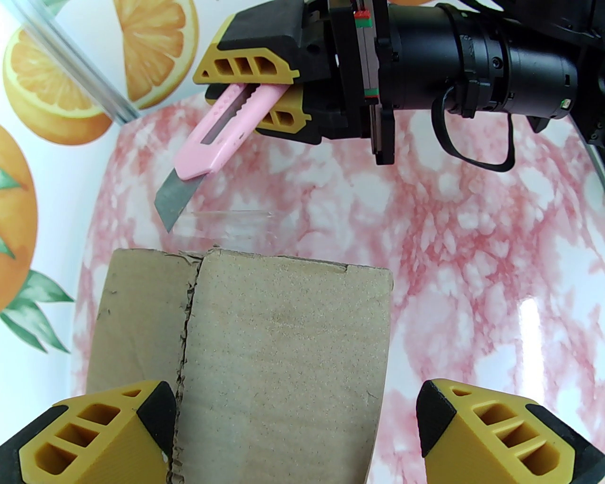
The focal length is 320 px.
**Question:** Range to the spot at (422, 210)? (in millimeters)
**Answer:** 278 mm

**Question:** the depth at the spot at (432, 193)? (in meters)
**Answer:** 0.281 m

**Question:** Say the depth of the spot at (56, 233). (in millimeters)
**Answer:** 372 mm

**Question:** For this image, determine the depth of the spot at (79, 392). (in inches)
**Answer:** 12.4 in

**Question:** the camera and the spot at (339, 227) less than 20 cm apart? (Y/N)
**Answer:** N

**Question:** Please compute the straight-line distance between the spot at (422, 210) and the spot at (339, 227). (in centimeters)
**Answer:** 8.0 cm

